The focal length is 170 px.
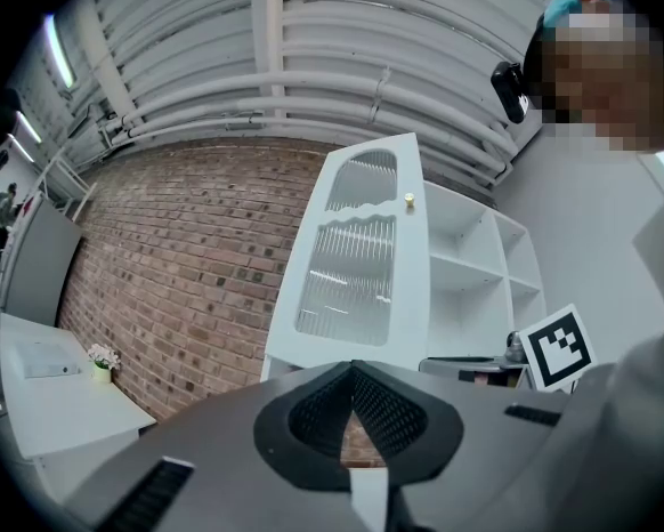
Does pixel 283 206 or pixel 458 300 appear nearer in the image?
pixel 458 300

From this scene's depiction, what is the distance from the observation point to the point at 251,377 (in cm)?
54.2

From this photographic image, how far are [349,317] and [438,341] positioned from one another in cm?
44.9

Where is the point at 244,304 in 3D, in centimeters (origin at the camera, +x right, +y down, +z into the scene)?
(-34.4, 14.8, 63.6)

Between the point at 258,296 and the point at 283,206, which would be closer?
the point at 258,296

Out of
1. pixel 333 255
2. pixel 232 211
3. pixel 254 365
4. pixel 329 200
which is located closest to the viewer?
pixel 333 255

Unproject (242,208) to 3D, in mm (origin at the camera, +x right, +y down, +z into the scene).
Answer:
(-452, -290, 804)

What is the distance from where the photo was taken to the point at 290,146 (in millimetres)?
1020

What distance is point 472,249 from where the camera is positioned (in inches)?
23.76

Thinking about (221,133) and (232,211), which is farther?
(221,133)

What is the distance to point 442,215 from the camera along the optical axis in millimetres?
647

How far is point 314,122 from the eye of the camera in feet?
3.022

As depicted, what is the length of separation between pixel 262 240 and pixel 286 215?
6.56 inches

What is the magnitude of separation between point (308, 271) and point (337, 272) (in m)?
0.066

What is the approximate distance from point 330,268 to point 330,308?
92 mm

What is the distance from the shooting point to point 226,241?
2.396ft

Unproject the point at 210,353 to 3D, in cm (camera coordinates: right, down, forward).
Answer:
(-48.0, 33.5, 56.0)

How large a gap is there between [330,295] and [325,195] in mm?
270

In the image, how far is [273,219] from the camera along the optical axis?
0.784 meters

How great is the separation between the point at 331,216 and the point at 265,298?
1.389ft

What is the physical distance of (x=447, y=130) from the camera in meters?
0.872

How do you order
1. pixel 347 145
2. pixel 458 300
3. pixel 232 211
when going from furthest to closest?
pixel 347 145 > pixel 232 211 > pixel 458 300

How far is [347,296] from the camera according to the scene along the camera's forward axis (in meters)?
0.381
